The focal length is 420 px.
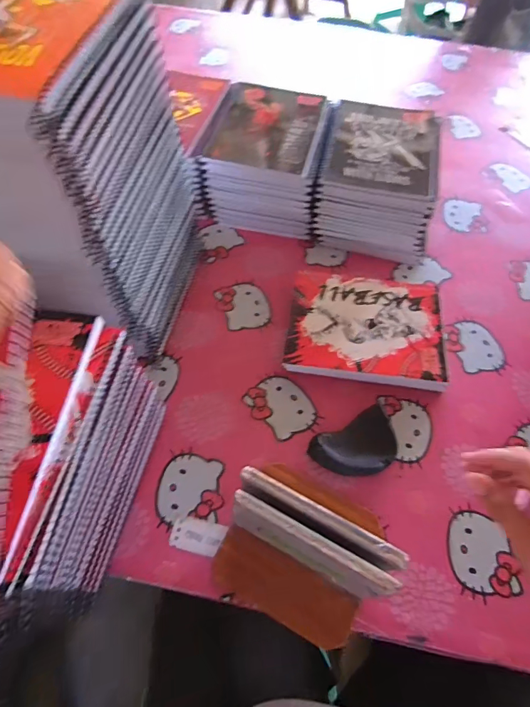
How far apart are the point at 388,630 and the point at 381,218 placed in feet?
1.617

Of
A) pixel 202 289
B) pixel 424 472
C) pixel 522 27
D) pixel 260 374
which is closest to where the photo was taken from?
pixel 424 472

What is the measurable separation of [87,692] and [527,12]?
2431 millimetres

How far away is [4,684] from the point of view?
1.083m

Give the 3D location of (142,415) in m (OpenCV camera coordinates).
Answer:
(-0.128, 0.065, 0.436)

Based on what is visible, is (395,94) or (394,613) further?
(395,94)

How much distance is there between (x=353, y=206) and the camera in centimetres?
57.6

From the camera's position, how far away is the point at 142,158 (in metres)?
0.393

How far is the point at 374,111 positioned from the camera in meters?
0.624

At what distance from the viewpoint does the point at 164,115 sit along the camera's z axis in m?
0.426

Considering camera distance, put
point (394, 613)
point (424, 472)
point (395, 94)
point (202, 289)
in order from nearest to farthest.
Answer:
point (394, 613) → point (424, 472) → point (202, 289) → point (395, 94)

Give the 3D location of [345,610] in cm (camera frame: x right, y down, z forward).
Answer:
(7.9, 25.2, 40.7)

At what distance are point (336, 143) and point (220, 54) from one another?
54.5 centimetres

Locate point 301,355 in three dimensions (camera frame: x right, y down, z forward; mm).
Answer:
(45, 2, 511)

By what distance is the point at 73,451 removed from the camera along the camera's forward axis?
308 mm

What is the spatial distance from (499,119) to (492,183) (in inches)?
8.73

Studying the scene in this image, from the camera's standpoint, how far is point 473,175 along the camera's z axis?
28.88 inches

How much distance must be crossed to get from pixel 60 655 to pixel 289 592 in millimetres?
1198

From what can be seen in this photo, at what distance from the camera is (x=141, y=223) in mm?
415

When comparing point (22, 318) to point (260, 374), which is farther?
point (260, 374)

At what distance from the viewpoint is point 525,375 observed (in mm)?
541

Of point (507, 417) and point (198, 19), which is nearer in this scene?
point (507, 417)

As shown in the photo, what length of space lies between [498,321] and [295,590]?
0.439m
